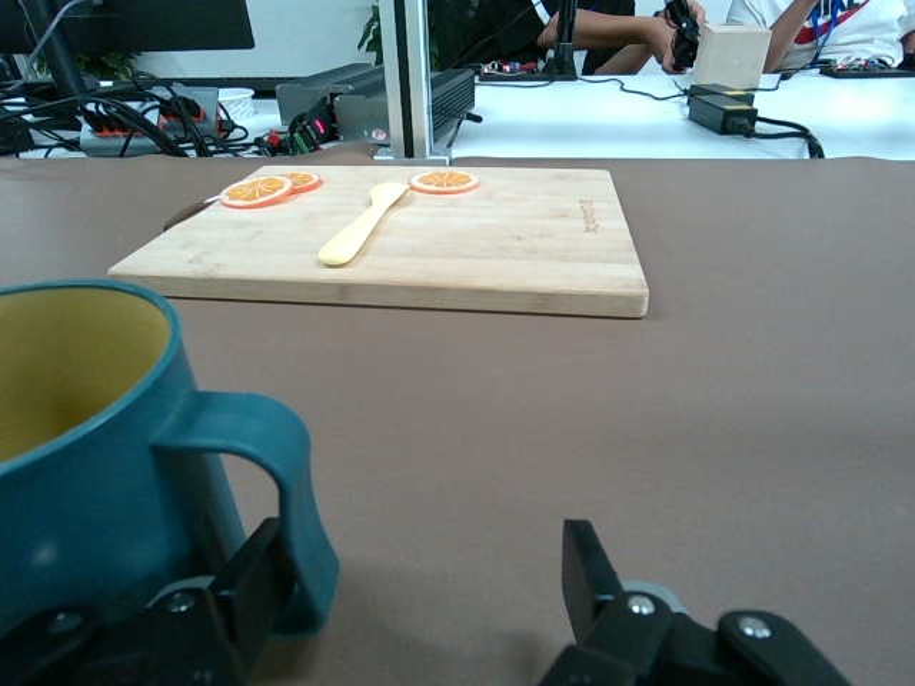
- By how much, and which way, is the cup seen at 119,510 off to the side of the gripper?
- 2.3 in to the left, approximately.
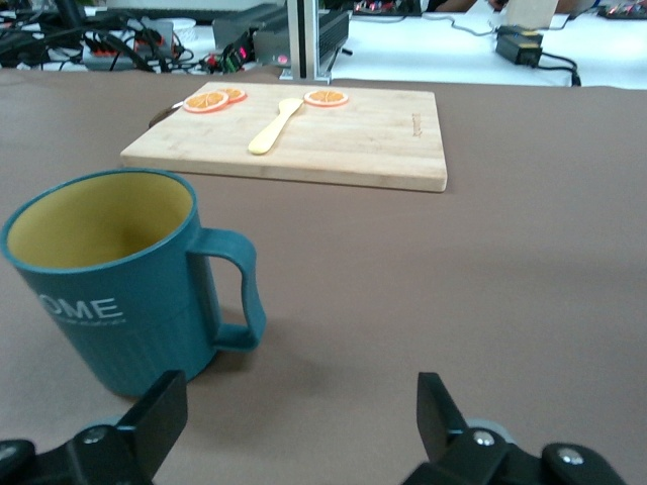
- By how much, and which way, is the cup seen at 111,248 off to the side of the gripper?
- 4.6 in to the left, approximately.
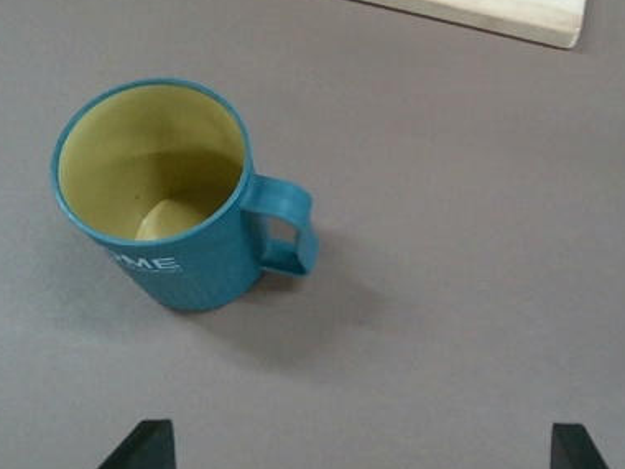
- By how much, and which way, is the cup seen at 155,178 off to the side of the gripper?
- 4.8 in to the left, approximately.
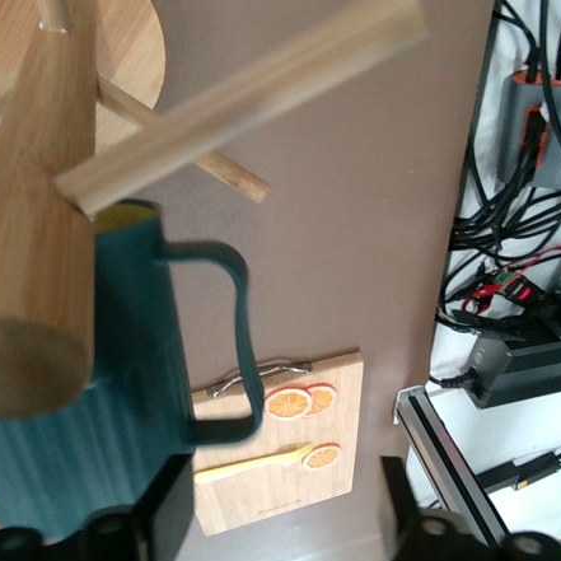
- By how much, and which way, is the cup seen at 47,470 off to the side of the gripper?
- 2.6 in to the left, approximately.
